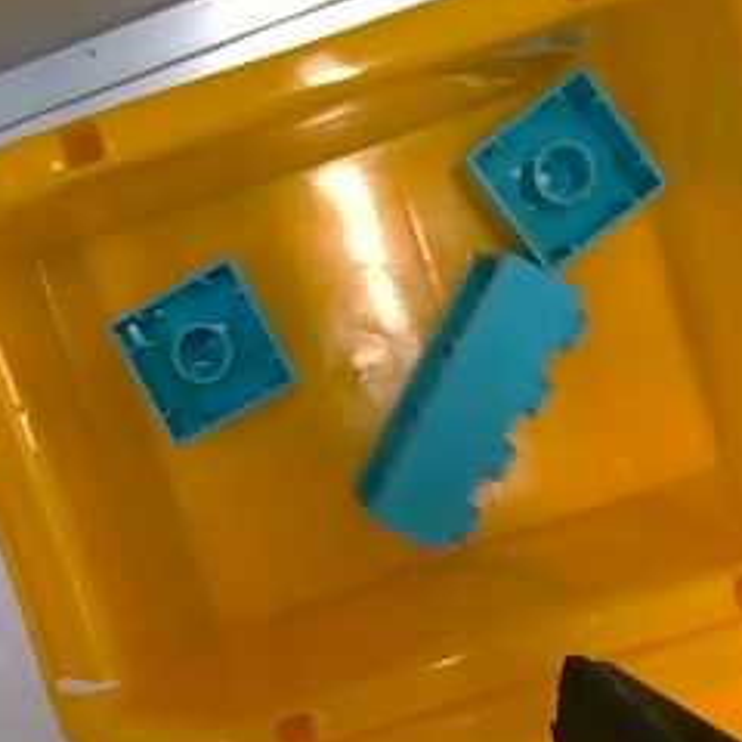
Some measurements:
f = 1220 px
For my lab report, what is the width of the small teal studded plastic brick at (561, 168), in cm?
3.1 cm
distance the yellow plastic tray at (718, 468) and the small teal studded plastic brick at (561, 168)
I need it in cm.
8.0 cm
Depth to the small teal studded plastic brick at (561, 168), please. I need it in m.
0.262 m
